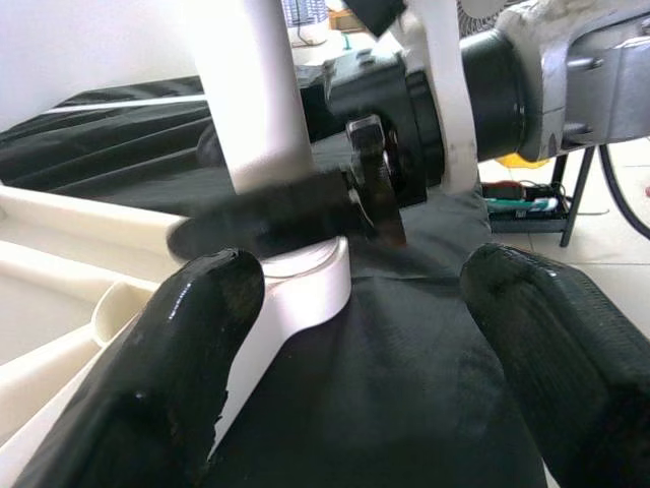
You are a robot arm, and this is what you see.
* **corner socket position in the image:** Not found
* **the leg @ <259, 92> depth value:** 0.151 m
